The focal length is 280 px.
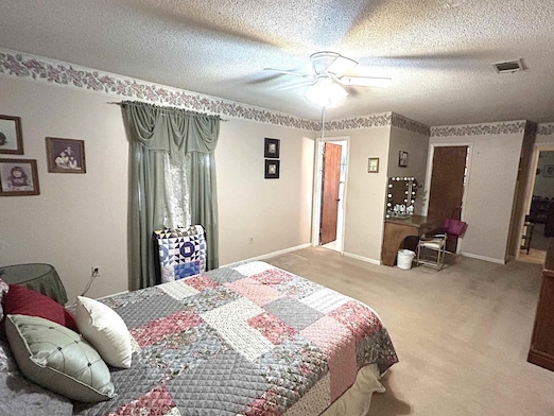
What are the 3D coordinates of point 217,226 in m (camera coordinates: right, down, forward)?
(-0.78, 0.25, 3.79)

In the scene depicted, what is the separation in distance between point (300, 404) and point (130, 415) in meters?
0.71

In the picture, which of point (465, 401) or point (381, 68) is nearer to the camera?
point (465, 401)

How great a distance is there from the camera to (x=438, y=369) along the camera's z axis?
6.69ft

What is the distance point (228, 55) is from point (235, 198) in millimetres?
2112

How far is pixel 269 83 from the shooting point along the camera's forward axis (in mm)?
2976

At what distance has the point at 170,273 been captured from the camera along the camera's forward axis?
3.11m

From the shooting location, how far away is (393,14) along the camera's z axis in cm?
153

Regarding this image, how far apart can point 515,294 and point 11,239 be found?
5385 millimetres

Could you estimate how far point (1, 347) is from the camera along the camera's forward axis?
3.71 ft

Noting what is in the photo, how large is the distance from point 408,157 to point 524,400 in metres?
3.67

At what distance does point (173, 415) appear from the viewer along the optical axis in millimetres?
1085

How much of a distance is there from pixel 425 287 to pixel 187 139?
351 cm

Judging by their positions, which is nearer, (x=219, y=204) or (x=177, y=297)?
(x=177, y=297)

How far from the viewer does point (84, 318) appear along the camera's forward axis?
139 cm

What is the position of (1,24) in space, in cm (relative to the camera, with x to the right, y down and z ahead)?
(-181, -121, 203)

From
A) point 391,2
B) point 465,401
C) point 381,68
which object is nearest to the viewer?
point 391,2

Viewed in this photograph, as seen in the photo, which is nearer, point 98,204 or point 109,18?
point 109,18

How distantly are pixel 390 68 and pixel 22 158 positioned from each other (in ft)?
10.8

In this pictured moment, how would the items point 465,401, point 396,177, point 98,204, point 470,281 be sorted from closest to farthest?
point 465,401, point 98,204, point 470,281, point 396,177

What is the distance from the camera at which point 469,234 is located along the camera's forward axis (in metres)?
4.76

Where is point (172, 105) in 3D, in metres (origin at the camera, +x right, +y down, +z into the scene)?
(-1.20, -1.19, 3.39)

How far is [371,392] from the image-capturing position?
1746 millimetres
